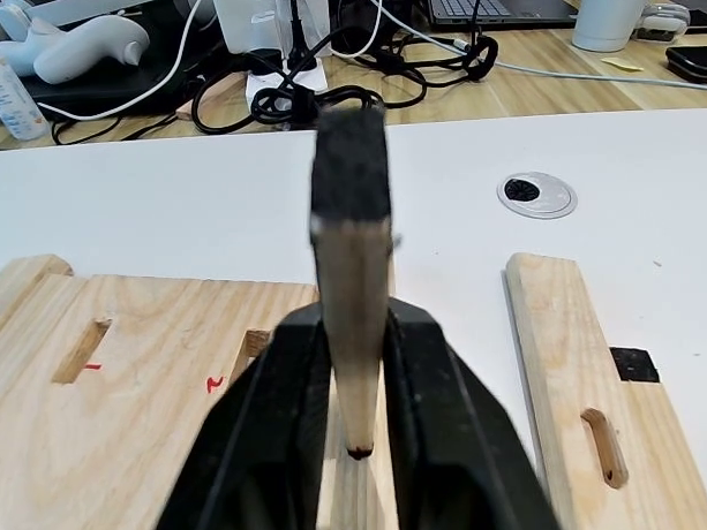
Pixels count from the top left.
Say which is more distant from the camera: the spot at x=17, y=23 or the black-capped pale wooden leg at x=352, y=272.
the spot at x=17, y=23
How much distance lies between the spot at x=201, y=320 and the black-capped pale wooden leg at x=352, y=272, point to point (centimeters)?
15.3 centimeters
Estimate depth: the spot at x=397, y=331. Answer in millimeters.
75 millimeters
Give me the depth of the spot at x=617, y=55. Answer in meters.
0.480 meters
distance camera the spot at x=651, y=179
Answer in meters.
0.285 meters
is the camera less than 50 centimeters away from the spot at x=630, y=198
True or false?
true
